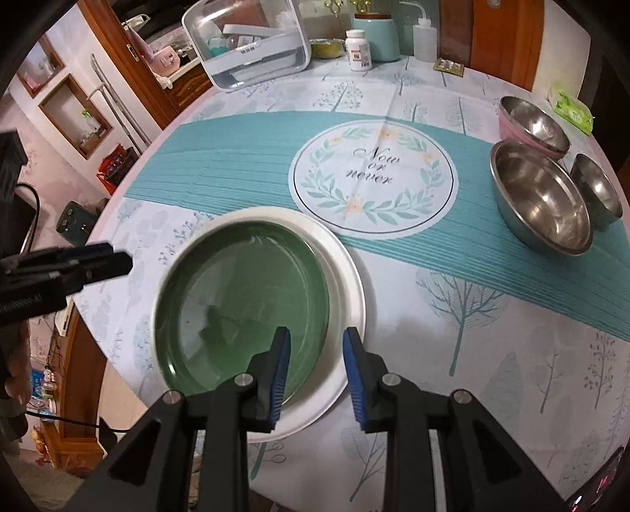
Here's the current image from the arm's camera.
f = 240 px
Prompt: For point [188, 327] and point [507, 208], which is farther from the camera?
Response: Point [188, 327]

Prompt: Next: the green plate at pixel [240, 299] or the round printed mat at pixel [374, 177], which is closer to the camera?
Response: The green plate

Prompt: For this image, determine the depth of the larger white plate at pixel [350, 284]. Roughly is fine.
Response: 0.19 m

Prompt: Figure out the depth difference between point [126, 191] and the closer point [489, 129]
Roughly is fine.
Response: 0.13 m

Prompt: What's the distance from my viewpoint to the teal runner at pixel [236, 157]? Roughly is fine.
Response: 0.32 m

